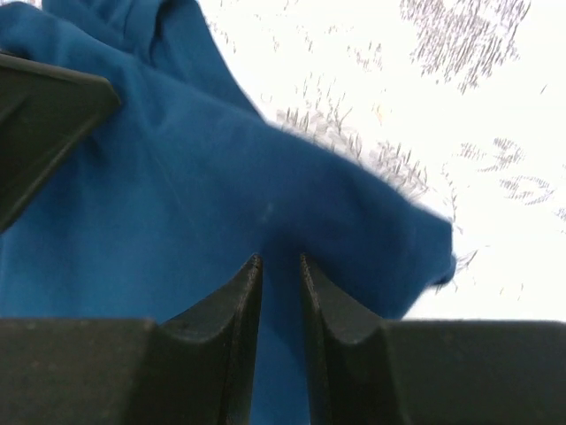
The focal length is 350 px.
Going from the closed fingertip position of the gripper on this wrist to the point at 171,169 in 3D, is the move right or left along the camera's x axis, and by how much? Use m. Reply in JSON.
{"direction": "left", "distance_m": 0.054}

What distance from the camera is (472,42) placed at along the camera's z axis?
0.158 metres

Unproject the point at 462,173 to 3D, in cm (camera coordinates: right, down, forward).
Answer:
(8.5, -2.1, 16.5)

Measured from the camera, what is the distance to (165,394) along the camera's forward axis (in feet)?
0.140

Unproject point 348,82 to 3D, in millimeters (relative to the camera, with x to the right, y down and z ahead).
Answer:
(33, -67, 174)

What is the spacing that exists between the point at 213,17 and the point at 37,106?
111 mm

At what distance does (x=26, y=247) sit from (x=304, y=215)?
0.486 ft

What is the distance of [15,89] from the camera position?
11.3 centimetres

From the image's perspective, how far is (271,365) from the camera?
0.176 meters

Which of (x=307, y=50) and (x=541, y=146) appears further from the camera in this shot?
(x=307, y=50)

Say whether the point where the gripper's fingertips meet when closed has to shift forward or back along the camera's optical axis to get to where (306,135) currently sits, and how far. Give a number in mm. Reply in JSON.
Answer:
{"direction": "forward", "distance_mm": 33}

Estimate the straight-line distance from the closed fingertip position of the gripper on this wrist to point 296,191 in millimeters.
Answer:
31

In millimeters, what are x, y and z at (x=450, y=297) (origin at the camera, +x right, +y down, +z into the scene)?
(83, 40, 171)

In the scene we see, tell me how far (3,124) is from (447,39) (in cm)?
18.3

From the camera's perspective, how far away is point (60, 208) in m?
0.180

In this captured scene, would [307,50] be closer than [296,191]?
No

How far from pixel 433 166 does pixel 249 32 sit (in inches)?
4.68

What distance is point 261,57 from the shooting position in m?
0.185

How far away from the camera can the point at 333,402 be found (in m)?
0.064

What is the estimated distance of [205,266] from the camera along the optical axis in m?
0.173

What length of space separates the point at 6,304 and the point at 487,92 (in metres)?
0.267

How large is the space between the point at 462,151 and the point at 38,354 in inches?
6.90

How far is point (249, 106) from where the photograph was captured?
0.187 meters

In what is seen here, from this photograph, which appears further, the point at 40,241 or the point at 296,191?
the point at 40,241

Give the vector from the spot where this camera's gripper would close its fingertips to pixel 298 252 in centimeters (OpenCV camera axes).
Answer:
(0.8, -0.3, 0.7)
